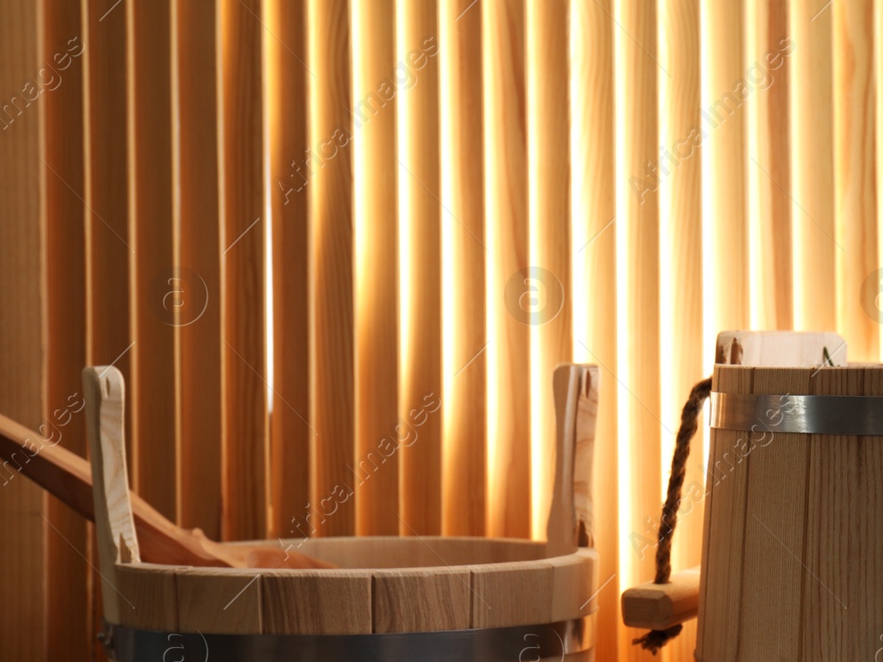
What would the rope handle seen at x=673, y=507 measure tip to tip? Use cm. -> around 15.6 cm
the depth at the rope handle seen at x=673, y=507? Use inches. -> around 43.1 in
